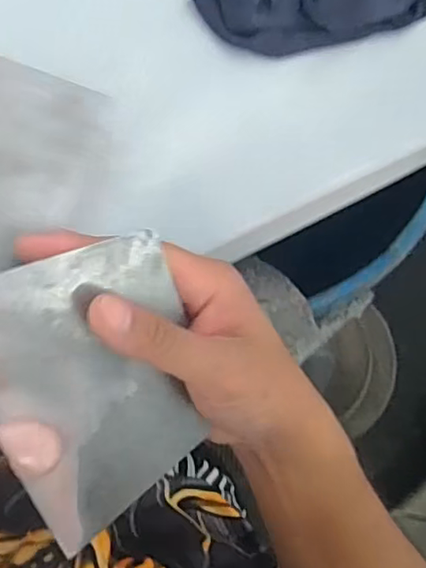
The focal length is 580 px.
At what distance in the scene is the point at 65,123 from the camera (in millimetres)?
253

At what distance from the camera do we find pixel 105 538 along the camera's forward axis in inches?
13.44

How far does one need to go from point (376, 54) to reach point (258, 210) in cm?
13.1

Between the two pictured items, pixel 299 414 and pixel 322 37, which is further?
pixel 322 37

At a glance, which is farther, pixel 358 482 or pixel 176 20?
pixel 176 20

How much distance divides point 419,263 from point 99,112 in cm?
132.1

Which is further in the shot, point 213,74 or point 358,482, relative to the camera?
point 213,74

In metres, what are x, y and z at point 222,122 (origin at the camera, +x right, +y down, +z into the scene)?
(0.004, -0.107, 0.395)

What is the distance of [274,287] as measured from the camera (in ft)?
1.822

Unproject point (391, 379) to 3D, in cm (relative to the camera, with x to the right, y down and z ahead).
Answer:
(33.9, 18.5, 119.6)

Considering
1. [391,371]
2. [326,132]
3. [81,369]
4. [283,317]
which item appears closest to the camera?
[81,369]

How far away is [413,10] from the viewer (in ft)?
1.348

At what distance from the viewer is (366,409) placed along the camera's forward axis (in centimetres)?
122.9

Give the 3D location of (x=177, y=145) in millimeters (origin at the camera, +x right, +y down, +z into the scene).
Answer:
(-26, -93, 392)

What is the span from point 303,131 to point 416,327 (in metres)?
1.169

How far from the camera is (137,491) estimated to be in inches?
11.21

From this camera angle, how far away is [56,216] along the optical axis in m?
0.260

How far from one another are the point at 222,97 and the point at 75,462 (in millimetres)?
252

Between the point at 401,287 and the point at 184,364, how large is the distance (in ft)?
4.509

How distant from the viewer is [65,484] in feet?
0.846

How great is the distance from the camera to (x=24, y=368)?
0.231 metres

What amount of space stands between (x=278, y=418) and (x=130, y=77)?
9.26 inches

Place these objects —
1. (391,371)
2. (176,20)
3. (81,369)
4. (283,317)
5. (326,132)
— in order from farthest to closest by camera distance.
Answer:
(391,371) → (283,317) → (326,132) → (176,20) → (81,369)
